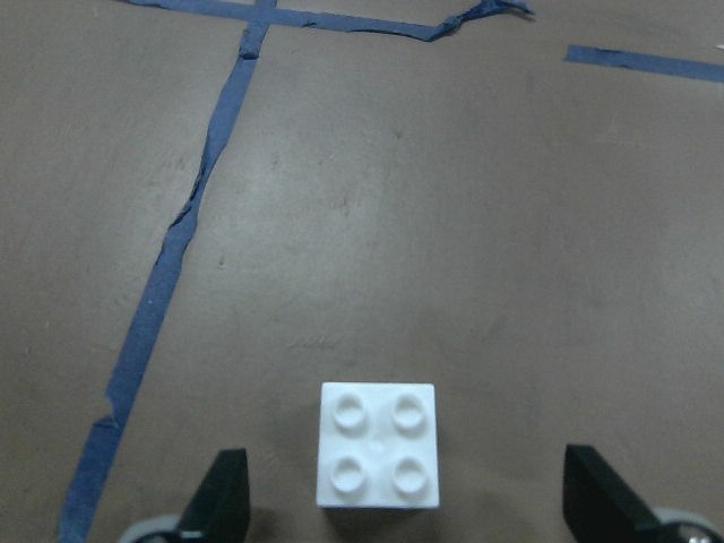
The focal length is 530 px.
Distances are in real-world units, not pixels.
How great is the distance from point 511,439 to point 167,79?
0.194 metres

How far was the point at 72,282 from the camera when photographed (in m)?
0.183

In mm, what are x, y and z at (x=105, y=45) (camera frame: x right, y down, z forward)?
(-113, -99, 230)

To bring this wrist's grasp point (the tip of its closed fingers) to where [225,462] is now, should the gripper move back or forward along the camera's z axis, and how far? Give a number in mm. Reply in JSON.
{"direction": "back", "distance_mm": 23}

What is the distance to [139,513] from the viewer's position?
15.3cm

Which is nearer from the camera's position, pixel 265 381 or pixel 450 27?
pixel 265 381

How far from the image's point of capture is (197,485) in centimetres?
15.6

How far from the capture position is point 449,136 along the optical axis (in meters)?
0.209

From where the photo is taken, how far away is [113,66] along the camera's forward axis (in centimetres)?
22.5

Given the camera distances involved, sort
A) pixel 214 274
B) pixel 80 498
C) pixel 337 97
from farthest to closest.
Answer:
pixel 337 97, pixel 214 274, pixel 80 498

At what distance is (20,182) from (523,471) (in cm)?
20.6

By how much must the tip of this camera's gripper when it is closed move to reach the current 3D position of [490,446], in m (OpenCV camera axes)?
(0.027, -0.004, 0.000)

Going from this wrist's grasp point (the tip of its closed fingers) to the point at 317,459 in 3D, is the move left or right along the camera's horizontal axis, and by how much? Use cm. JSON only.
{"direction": "left", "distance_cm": 2.6}

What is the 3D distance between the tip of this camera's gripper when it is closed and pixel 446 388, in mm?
26

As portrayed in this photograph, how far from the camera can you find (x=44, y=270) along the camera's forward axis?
0.606 ft

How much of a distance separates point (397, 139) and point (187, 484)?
143mm

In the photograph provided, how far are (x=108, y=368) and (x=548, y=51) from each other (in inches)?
8.45

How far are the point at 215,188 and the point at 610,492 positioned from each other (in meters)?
0.160

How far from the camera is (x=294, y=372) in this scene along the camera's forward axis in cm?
17.0

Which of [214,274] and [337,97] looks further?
[337,97]

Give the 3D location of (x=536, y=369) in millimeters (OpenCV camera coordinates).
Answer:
(56, 32, 170)

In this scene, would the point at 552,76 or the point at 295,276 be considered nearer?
the point at 295,276

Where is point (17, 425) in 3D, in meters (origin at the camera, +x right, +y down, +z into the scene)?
(-0.108, 0.048, 0.163)

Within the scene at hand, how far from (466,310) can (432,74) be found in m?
0.107

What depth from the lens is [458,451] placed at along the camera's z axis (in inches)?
6.29

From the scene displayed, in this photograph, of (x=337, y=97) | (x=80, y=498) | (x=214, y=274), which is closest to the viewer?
(x=80, y=498)

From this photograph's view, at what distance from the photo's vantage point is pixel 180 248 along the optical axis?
0.188 meters
